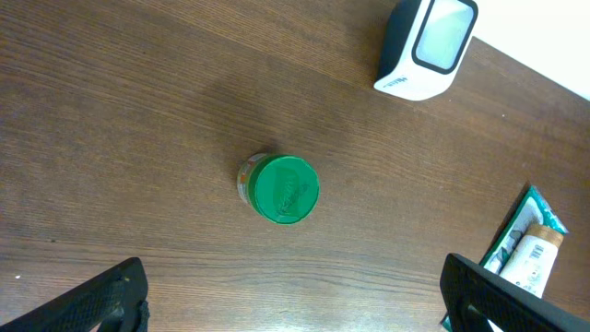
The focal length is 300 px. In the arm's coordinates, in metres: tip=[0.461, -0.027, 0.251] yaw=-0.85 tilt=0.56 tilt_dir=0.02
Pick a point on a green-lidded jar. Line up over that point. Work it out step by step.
Green-lidded jar: pixel (277, 176)
Spot straight below the gripper: (208, 188)
Error right in the image ≈ 0.053 m
Error up in the image ≈ 0.018 m
Image right, in the arm's axes = (cos(yaw), sin(yaw)) = (cos(-0.85), sin(-0.85)) = (0.660, -0.751)
Image up, in the arm's axes = (-sin(yaw), cos(yaw)) = (0.751, 0.660)
Move = error right * image right + error up * image up = 0.053 * (0.660, -0.751) + 0.018 * (0.751, 0.660) = (0.048, -0.028) m
Target = tip + move = (0.461, -0.027) + (0.048, -0.028) = (0.509, -0.055) m
Distance to move = sqrt(0.048^2 + (-0.028)^2) = 0.056 m
Lined up to begin with (within 0.02 m)? 0.056 >= 0.02, so no
